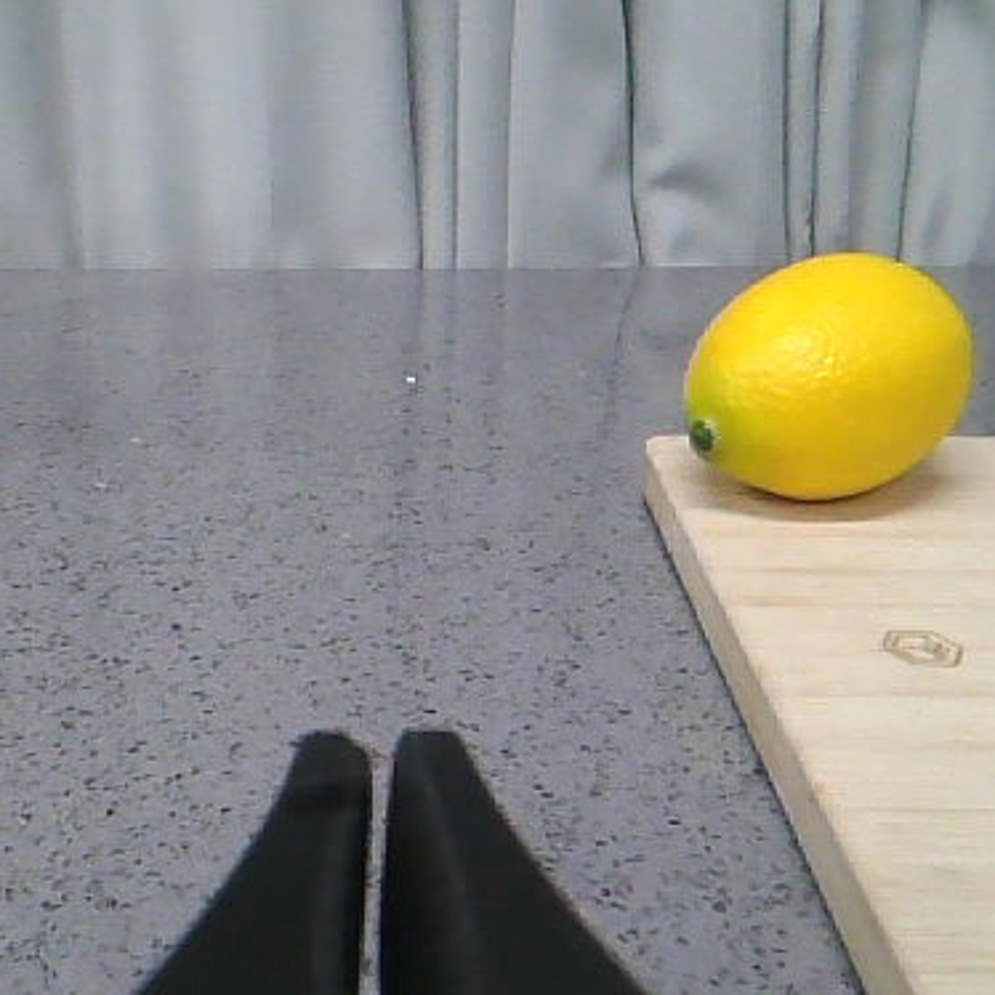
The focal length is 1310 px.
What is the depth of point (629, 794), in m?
0.280
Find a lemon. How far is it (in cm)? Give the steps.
Position in the image: (834, 373)
Opposite edges: (687, 376), (972, 376)
Size in the image = 972 - 687 = 285 px
Real size ≈ 7.6 cm
Distance from the camera = focal length · real size / size in the image = 1310 · 7.6 / 285 = 34.9 cm
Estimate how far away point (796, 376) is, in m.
0.348
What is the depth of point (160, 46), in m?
0.708
